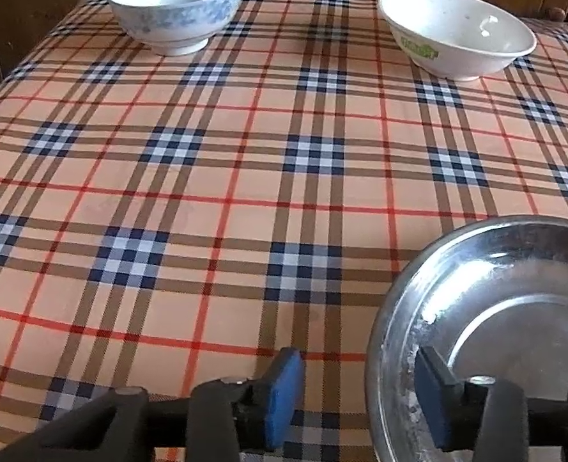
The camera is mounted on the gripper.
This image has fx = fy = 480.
Does this frame include the checked tabletop? Return a boolean.
True

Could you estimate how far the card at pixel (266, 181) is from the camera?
No card in view, so I can't say.

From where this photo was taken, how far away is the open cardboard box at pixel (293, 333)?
I can't see the open cardboard box here.

